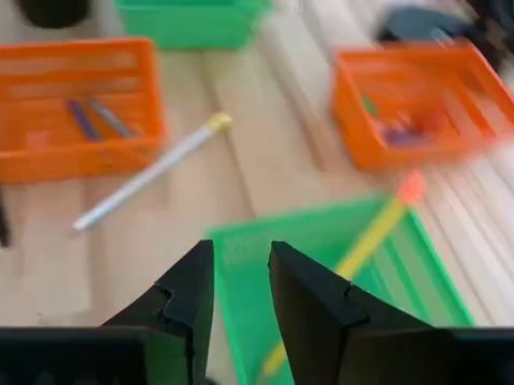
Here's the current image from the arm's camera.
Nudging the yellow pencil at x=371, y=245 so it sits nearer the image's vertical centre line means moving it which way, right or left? left
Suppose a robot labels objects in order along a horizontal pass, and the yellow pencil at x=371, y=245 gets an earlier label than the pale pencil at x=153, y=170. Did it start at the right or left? right
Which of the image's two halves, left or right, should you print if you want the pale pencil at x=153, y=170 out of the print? right
